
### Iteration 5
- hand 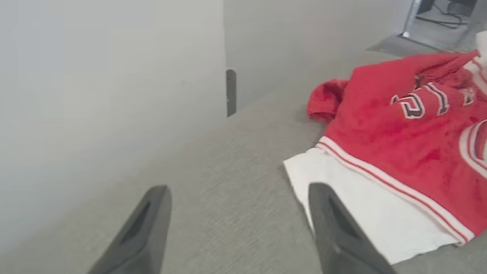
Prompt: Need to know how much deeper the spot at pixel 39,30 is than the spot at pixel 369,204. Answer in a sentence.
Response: The front-to-back separation from the spot at pixel 369,204 back to the spot at pixel 39,30 is 83 mm.

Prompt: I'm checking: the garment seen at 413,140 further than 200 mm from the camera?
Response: Yes

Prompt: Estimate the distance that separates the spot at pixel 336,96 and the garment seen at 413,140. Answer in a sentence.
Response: A string stretched from the spot at pixel 336,96 to the garment seen at 413,140 would measure 108 mm.


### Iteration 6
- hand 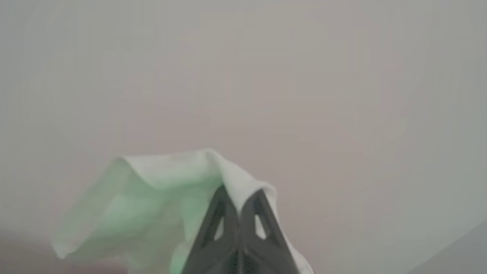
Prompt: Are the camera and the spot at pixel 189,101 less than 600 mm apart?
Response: Yes

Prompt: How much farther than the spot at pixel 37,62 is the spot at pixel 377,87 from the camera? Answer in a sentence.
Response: With the spot at pixel 37,62 set to zero depth, the spot at pixel 377,87 sits at 102 mm.

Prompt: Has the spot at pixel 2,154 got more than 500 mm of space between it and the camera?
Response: No

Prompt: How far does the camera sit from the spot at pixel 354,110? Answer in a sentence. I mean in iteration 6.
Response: The camera sees the spot at pixel 354,110 at a depth of 364 mm.

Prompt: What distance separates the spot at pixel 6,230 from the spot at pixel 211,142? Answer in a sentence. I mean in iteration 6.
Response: The spot at pixel 211,142 lies at a distance from the spot at pixel 6,230 of about 218 mm.

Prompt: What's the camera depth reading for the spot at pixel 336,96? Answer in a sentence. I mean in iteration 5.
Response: Relative to the camera, the spot at pixel 336,96 sits at a depth of 436 mm.

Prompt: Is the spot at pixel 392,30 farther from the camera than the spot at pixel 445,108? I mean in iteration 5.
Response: Yes

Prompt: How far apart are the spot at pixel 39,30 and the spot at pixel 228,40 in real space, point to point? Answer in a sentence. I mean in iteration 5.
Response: The 3D distance between the spot at pixel 39,30 and the spot at pixel 228,40 comes to 376 mm.

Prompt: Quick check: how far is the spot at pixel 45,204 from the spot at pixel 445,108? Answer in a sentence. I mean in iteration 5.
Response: The real-world distance between the spot at pixel 45,204 and the spot at pixel 445,108 is approximately 549 mm.

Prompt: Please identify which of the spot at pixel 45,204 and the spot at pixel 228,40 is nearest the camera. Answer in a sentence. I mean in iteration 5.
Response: Between the spot at pixel 45,204 and the spot at pixel 228,40, the one closer to the camera is the spot at pixel 45,204.

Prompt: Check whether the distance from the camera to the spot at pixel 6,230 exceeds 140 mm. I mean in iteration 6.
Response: Yes

